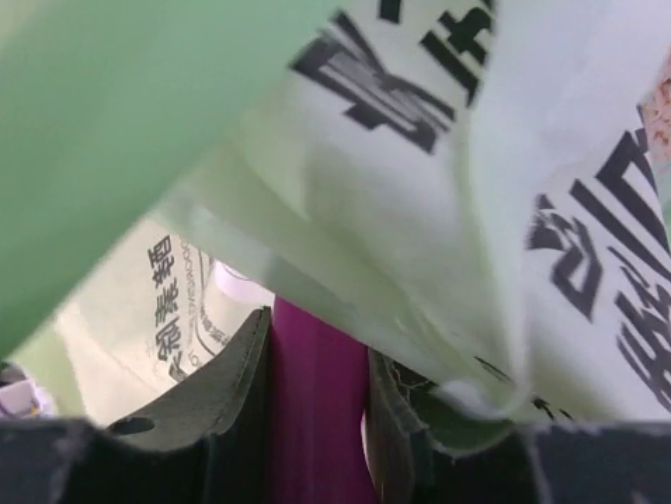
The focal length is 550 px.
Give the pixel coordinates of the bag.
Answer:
[468, 131]

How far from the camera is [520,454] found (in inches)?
1.44

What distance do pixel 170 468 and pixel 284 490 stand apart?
6.6 cm

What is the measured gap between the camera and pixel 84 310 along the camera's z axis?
0.497 feet

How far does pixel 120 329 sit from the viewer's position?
15.7cm

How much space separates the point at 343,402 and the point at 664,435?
0.082m

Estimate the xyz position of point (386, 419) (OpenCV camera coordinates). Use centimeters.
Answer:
(0.8, 2.6, 8.4)

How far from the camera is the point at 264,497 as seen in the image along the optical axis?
0.327 feet

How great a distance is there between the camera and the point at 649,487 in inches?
1.26

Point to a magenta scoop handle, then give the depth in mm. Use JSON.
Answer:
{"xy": [316, 454], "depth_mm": 105}

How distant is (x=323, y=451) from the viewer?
4.13 inches

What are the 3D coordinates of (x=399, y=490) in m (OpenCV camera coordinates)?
(0.008, 0.031, 0.070)

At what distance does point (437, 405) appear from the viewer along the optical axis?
8.5 centimetres

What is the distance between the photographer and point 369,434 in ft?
0.359

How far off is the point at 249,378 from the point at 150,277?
0.249 ft
